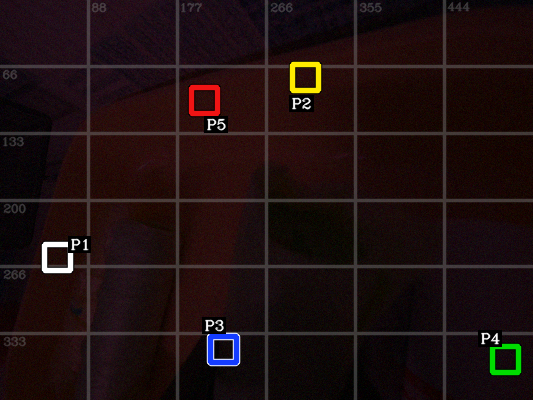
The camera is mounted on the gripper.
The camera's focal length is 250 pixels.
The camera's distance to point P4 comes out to 7.7 centimeters.
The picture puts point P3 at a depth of 7.9 centimeters.
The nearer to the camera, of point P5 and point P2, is point P2.
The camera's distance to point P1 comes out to 23.9 centimeters.
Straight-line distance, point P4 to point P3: 9.0 centimeters.
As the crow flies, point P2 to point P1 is 26.8 centimeters.
